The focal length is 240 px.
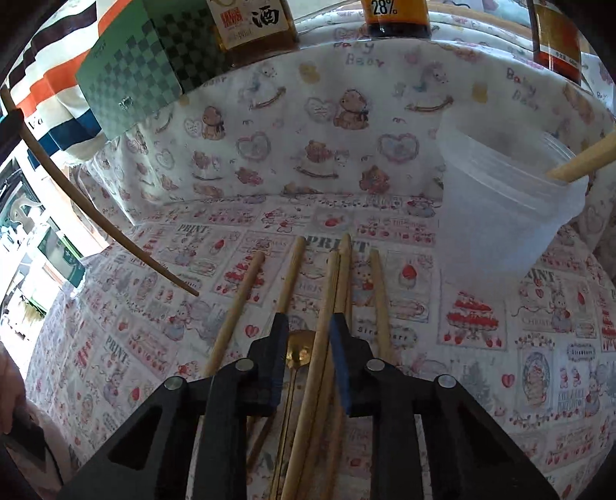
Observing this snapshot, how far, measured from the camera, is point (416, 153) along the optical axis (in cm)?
17.3

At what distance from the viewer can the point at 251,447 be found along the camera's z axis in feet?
0.34

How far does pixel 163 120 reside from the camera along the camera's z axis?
195 millimetres

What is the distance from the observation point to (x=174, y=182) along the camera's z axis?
0.888 ft

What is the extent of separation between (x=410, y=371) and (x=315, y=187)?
18.9 centimetres

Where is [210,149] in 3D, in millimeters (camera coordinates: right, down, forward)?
(-105, -118, 218)

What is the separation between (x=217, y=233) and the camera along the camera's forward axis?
0.789 feet

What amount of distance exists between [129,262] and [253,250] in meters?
0.20

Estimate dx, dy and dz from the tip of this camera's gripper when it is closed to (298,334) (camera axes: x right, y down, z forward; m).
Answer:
(-0.008, 0.012, 0.019)

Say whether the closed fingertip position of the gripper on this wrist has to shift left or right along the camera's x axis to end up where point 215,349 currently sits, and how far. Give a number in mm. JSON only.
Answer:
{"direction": "left", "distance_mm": 66}

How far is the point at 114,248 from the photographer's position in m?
0.32

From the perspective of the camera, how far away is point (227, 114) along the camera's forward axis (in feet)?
0.60

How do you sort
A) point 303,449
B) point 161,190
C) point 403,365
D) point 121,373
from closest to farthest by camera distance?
point 303,449
point 403,365
point 121,373
point 161,190

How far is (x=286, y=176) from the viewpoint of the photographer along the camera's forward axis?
0.756ft

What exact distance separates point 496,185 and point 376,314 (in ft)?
0.34

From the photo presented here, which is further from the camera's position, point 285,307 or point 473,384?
point 285,307

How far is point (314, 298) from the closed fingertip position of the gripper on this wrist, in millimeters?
38

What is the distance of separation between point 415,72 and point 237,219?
0.729ft

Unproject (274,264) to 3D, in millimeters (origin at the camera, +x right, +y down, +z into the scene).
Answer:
(-28, 4, 194)

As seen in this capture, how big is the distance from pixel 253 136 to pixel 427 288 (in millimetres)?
198

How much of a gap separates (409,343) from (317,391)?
0.204ft

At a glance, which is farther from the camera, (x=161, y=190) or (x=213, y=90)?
(x=161, y=190)

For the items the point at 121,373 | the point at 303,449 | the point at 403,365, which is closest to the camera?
the point at 303,449

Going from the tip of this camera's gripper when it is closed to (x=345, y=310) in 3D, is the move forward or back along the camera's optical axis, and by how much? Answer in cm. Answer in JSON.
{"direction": "forward", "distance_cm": 2.1}

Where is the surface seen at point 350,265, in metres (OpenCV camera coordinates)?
(0.031, 0.004, 0.174)

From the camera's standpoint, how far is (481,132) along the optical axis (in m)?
0.11
